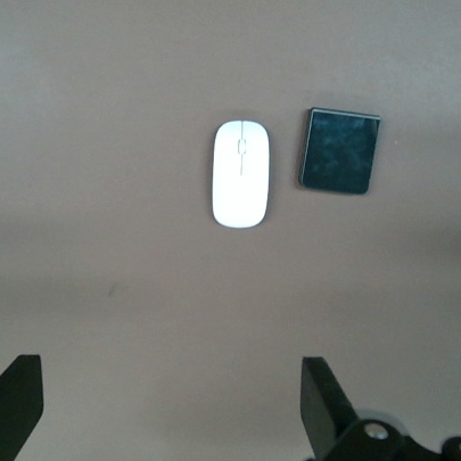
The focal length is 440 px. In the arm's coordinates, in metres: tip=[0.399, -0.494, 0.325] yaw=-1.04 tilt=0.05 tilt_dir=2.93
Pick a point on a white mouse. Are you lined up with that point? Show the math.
White mouse: pixel (243, 140)
Going straight down, the gripper lands at: (200, 233)
Error right in the image ≈ 0.047 m
Error up in the image ≈ 0.099 m
Image right, in the arm's axes = (cos(yaw), sin(yaw)) = (cos(-1.04), sin(-1.04)) = (0.506, -0.862)
Image up, in the arm's axes = (-sin(yaw), cos(yaw)) = (0.862, 0.506)
Move = error right × image right + error up × image up = 0.047 × (0.506, -0.862) + 0.099 × (0.862, 0.506) = (0.109, 0.010) m
Goal = tip + move = (0.399, -0.494) + (0.109, 0.010) = (0.508, -0.484) m
Length of the move = √(0.109² + 0.010²) = 0.109 m
Lined up (within 0.02 m)? 0.109 ≥ 0.02, so no
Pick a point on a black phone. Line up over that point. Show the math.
Black phone: pixel (340, 138)
Going straight down, the gripper lands at: (200, 233)
Error right in the image ≈ 0.148 m
Error up in the image ≈ 0.100 m
Image right, in the arm's axes = (cos(yaw), sin(yaw)) = (cos(-1.04), sin(-1.04)) = (0.506, -0.862)
Image up, in the arm's axes = (-sin(yaw), cos(yaw)) = (0.862, 0.506)
Move = error right × image right + error up × image up = 0.148 × (0.506, -0.862) + 0.100 × (0.862, 0.506) = (0.161, -0.077) m
Goal = tip + move = (0.399, -0.494) + (0.161, -0.077) = (0.560, -0.571) m
Length of the move = √(0.161² + (-0.077)²) = 0.178 m
Already lined up (within 0.02 m)? 0.178 ≥ 0.02, so no
